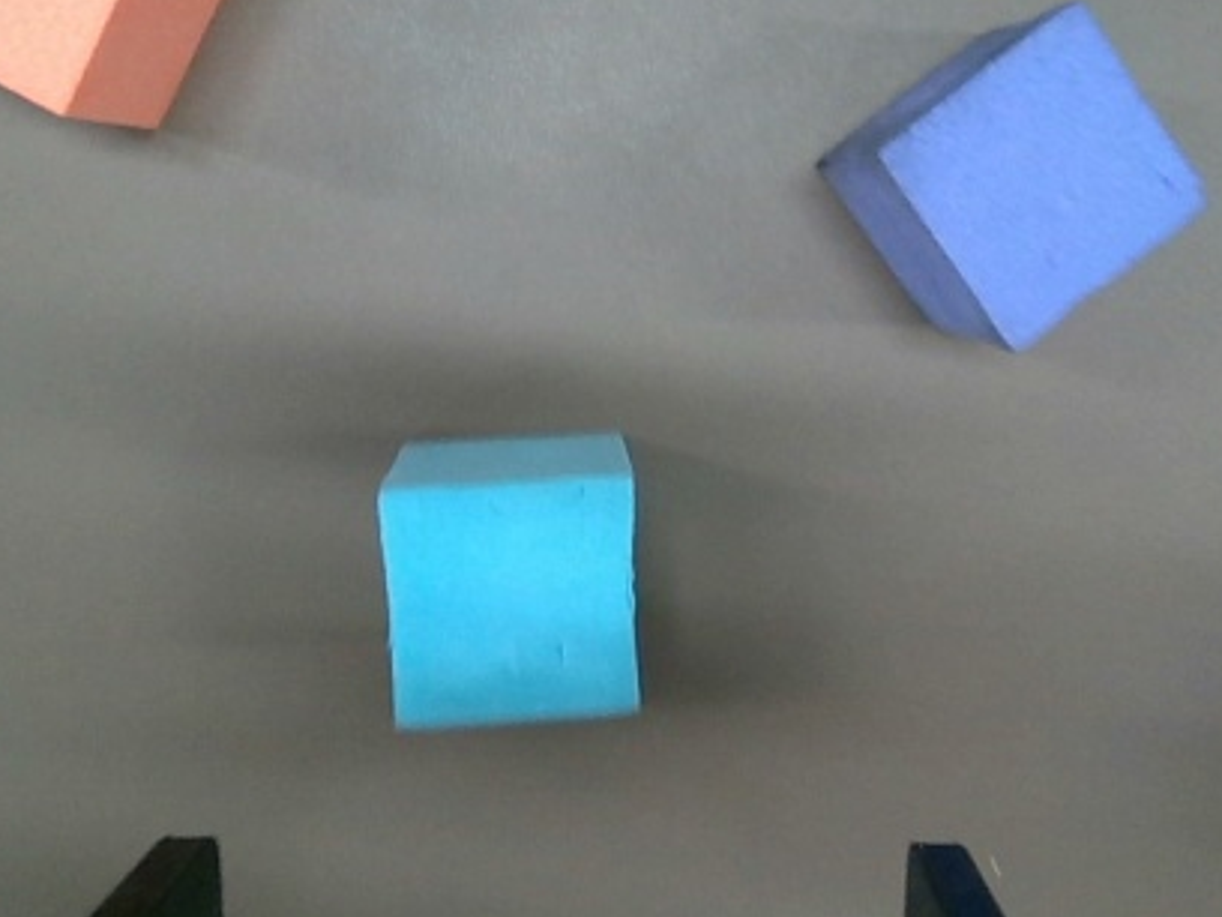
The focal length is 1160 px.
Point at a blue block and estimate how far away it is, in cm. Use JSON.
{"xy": [507, 528], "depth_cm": 27.4}
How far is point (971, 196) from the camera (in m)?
0.266
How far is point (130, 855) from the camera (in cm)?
34.4
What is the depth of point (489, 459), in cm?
30.2
